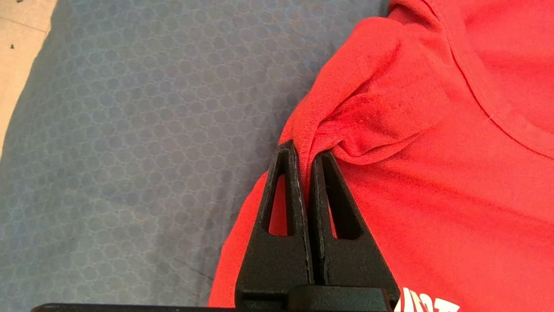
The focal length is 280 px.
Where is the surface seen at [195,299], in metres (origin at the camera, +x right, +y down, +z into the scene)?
(-0.041, 0.069, 0.138)

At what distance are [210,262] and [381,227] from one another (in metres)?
0.09

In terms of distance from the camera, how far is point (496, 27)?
5.86 inches

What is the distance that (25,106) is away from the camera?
0.15 metres

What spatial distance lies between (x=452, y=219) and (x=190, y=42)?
162 mm

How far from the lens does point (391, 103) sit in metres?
0.13

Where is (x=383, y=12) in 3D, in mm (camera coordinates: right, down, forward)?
(57, -79, 152)

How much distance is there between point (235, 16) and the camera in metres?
0.14

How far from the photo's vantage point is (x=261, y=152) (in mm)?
144

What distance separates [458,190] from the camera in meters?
0.14

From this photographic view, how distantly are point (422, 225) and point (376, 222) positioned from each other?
0.02m

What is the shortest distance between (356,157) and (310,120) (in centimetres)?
3.3

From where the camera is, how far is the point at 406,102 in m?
0.14

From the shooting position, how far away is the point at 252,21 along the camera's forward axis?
144 millimetres

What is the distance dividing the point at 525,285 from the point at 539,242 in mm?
24

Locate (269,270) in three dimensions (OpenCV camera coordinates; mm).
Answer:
(-2, 29, 73)

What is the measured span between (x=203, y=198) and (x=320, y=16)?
0.11 metres

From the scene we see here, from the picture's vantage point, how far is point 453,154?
0.14 meters
